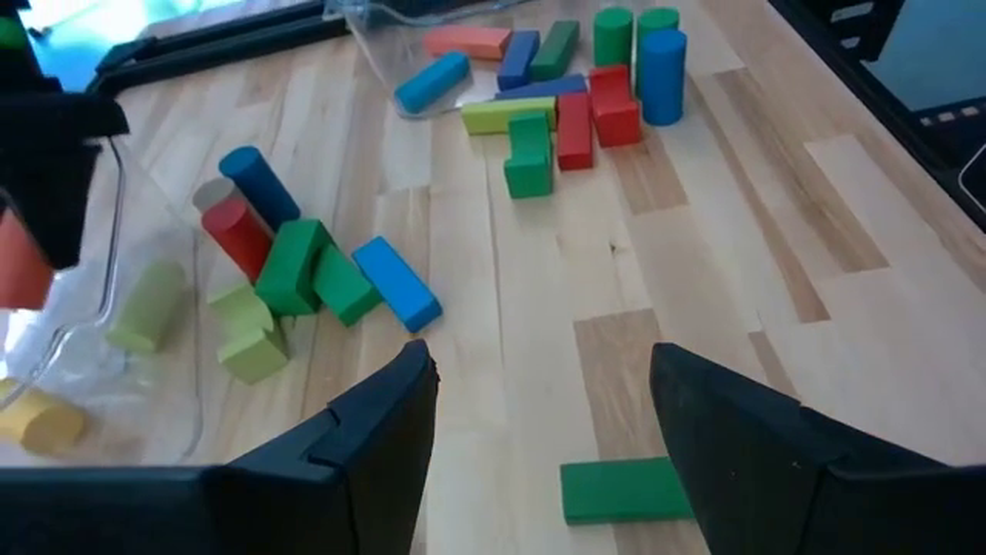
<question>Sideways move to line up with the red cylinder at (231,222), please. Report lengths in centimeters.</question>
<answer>17.9 left</answer>
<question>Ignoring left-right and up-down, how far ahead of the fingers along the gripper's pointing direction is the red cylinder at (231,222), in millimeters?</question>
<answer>211</answer>
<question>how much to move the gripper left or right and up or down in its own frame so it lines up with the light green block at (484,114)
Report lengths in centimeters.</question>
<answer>2.2 left; 4.5 up</answer>
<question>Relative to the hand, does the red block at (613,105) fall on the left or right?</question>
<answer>right</answer>
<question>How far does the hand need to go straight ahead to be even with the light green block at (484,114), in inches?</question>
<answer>12.8</answer>
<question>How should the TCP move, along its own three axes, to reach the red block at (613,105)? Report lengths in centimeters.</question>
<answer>7.3 right; 5.3 up; 28.6 forward</answer>
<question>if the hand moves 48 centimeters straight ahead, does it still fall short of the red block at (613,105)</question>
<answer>No.</answer>
